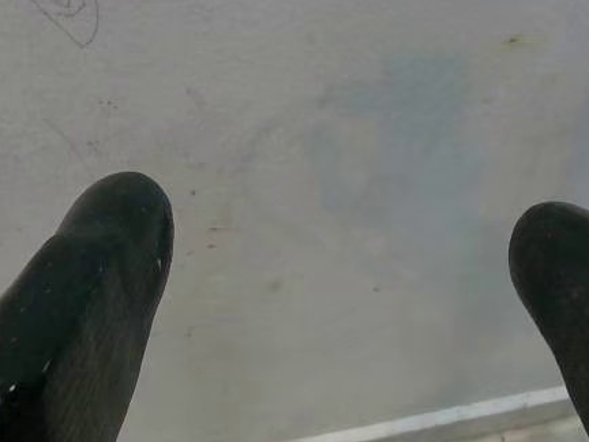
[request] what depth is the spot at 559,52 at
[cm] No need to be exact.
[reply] 34 centimetres
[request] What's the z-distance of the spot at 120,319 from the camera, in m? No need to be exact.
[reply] 0.08 metres
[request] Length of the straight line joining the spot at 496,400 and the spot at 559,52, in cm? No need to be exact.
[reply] 60 centimetres
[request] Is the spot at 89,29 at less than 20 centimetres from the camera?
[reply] No
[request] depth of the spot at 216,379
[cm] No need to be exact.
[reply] 57 centimetres
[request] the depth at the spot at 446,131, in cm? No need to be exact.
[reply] 37 centimetres
